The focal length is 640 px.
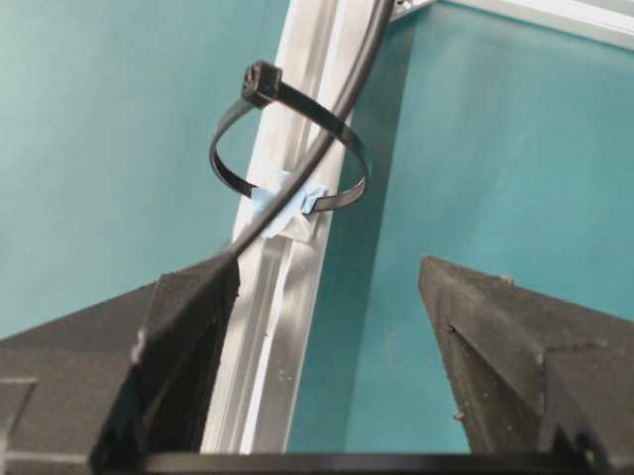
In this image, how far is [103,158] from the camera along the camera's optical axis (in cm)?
22.9

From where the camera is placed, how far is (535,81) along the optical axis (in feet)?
0.864

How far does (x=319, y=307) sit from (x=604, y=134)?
139mm

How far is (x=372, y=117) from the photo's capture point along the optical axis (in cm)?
24.8

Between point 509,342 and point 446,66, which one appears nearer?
point 509,342

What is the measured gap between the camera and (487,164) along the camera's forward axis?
24.8cm

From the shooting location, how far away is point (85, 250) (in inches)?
8.58

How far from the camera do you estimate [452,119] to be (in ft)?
0.828

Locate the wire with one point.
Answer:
(337, 110)

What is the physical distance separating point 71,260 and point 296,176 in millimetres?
82

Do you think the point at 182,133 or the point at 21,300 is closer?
the point at 21,300

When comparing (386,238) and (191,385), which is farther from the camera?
(386,238)

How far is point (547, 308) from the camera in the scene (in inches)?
4.44

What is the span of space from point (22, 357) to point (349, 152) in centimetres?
16.5

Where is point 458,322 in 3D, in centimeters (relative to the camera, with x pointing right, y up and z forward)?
(2.8, -1.5, 12.5)

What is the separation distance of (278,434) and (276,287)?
0.045 metres

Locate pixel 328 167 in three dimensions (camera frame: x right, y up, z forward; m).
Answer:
(0.005, 0.026, 0.208)

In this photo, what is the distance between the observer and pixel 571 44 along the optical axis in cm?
27.1
